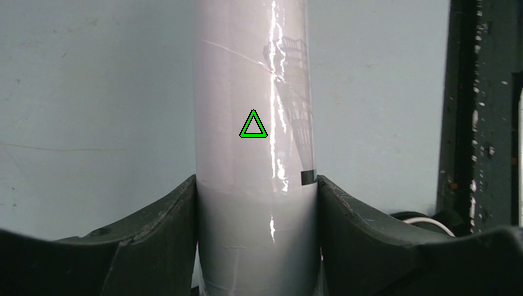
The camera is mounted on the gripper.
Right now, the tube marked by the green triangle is 4.9 centimetres from the gripper tips.
